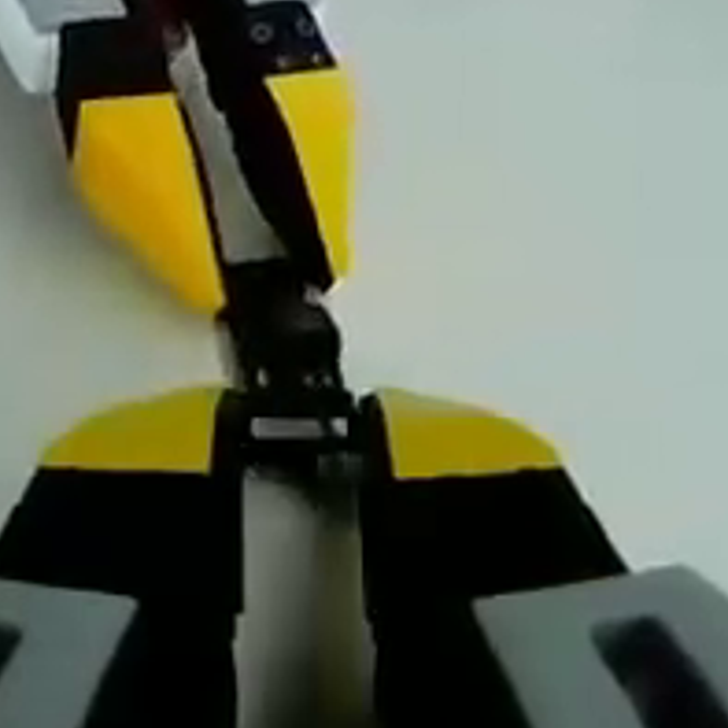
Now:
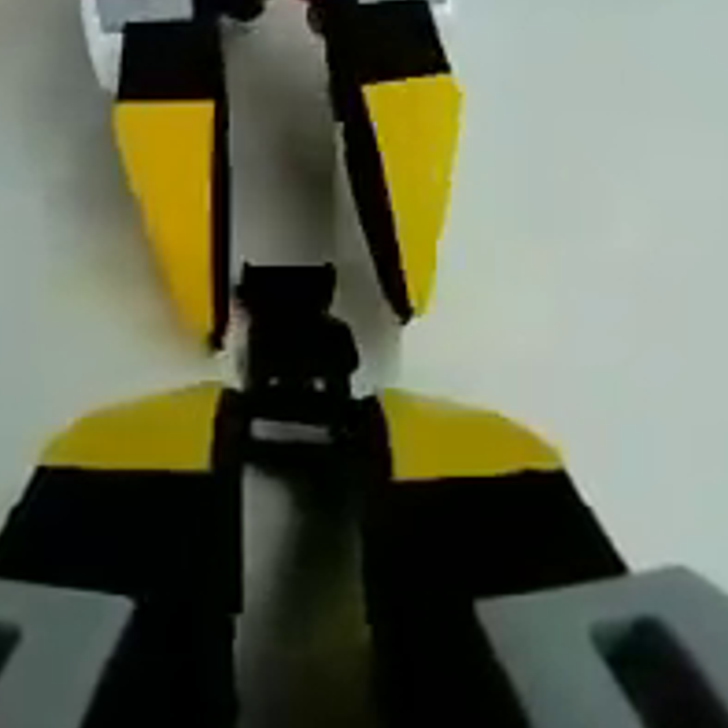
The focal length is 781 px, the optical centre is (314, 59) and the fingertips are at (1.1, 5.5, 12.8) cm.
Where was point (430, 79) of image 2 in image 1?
[320, 74]
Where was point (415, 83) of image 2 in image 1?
[309, 77]
